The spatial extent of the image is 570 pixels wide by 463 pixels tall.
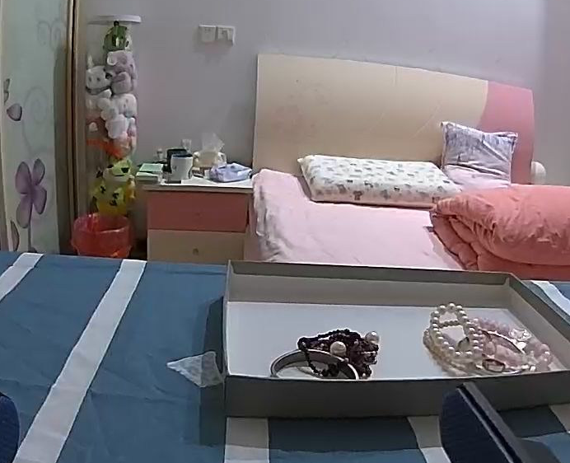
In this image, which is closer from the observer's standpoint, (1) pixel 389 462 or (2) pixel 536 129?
(1) pixel 389 462

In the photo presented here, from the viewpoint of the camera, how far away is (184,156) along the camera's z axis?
7.385 feet

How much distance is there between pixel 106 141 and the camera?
218.5 cm

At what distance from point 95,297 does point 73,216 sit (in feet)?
6.971

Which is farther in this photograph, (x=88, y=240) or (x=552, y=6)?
(x=552, y=6)

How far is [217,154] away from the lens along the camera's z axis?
2311 millimetres

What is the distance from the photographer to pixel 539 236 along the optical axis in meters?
1.340

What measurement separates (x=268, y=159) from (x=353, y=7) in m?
0.874

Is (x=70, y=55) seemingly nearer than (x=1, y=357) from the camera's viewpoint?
No

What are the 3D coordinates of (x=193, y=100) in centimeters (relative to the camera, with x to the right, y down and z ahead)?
(-42.9, -63.0, 236.6)

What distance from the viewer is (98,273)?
542mm

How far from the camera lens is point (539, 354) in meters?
0.425

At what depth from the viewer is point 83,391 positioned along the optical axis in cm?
33.7

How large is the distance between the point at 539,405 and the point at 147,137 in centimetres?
228.8

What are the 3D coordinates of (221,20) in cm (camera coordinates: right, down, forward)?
(-28.6, -100.9, 226.8)

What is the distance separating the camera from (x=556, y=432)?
0.332m

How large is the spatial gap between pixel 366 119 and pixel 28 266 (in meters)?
2.083
